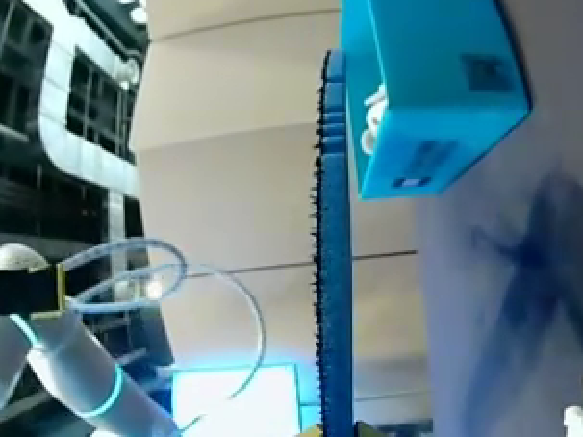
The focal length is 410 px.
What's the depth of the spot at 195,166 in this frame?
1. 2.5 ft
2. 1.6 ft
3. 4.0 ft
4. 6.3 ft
4
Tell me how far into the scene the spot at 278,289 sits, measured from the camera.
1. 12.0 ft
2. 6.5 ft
2
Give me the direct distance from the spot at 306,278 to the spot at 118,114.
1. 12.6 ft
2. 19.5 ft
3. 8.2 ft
2
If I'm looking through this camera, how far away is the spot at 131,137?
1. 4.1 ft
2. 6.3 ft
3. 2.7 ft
2
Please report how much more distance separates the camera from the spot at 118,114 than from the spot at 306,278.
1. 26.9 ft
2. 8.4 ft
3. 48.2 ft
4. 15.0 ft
4
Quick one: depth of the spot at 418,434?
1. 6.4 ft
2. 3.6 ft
1
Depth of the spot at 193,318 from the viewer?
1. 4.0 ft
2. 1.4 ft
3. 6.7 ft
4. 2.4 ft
3
